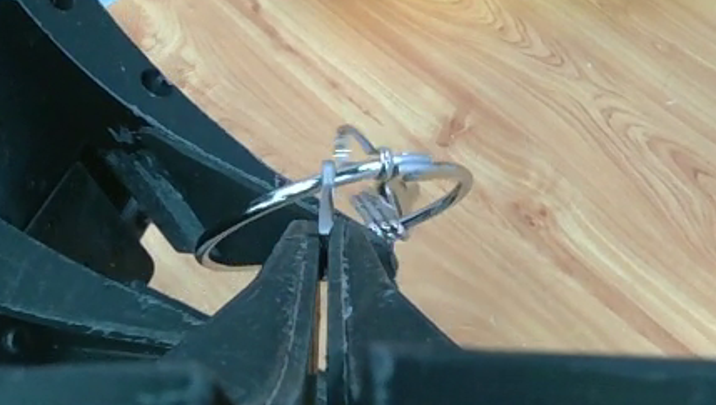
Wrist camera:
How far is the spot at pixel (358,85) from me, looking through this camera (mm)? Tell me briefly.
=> About 573 mm.
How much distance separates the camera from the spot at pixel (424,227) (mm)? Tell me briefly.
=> Its depth is about 522 mm.
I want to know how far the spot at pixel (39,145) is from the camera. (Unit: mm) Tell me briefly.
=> The depth is 180 mm.
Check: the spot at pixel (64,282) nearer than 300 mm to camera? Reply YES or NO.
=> YES
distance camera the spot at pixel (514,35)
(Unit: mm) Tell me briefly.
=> Estimated at 570 mm.
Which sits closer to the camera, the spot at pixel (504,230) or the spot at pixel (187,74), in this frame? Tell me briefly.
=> The spot at pixel (504,230) is in front.
